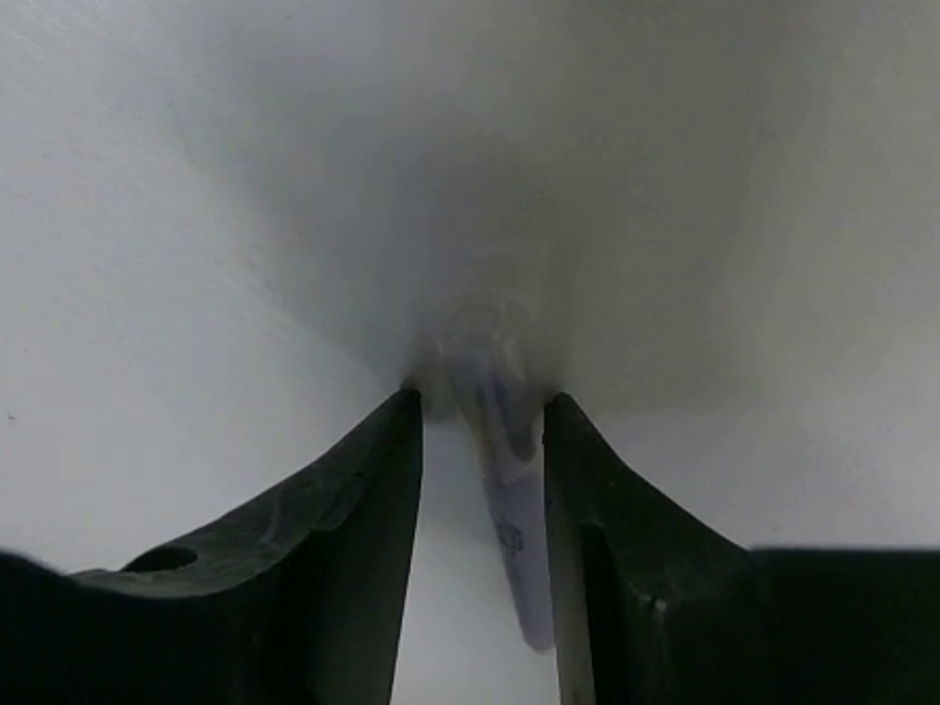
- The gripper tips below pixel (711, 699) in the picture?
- no
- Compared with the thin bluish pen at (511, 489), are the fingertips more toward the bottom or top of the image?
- top
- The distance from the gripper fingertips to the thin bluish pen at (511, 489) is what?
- 2.4 cm
